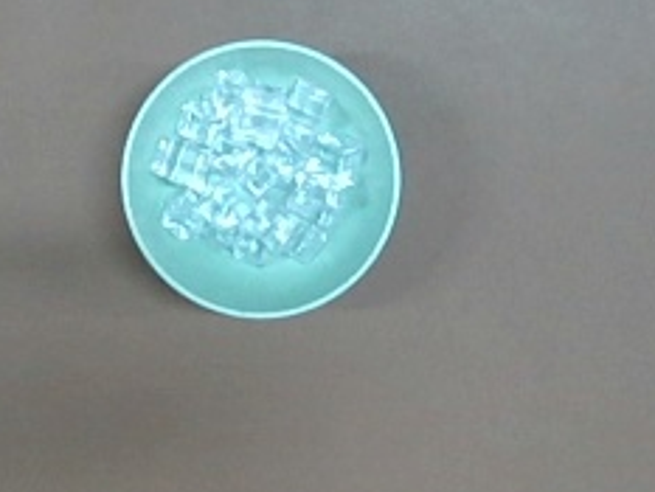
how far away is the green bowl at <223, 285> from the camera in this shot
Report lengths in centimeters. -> 55.3 centimeters
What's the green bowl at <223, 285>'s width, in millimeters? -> 133 millimeters
